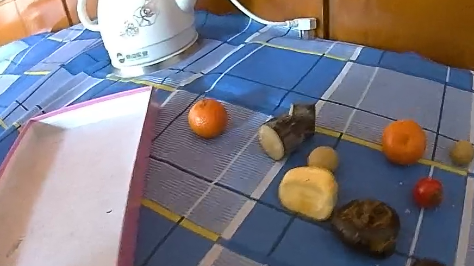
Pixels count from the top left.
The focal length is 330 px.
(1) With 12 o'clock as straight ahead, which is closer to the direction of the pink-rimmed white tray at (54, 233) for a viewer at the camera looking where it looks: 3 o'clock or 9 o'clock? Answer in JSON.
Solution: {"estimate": "9 o'clock"}
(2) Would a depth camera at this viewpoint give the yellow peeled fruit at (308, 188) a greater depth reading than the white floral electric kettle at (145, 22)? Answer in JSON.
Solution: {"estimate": "no"}
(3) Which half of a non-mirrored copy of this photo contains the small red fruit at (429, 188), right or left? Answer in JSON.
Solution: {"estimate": "right"}
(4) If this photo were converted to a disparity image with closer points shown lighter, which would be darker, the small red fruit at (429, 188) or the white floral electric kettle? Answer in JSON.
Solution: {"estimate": "the white floral electric kettle"}
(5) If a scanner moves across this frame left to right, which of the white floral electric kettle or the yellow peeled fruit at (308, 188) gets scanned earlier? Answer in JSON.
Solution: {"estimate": "the white floral electric kettle"}
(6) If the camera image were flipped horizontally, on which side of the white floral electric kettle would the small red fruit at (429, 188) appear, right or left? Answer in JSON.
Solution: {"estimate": "left"}
